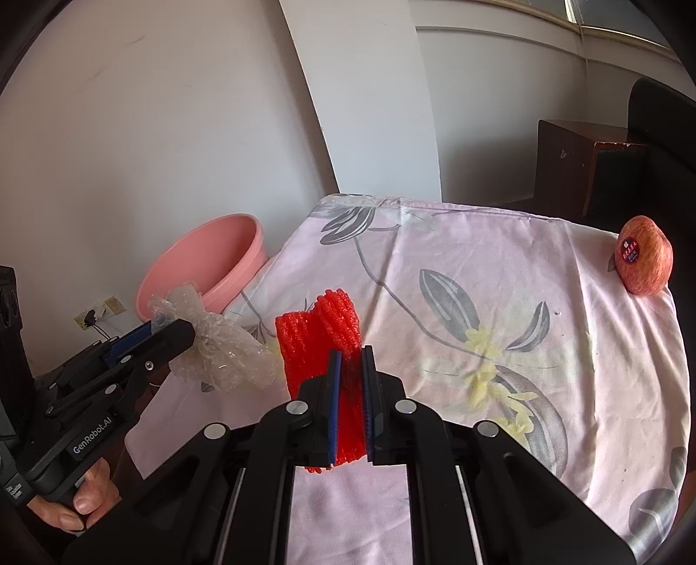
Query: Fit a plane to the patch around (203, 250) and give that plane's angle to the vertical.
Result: 7°
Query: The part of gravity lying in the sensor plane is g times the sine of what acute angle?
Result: 47°
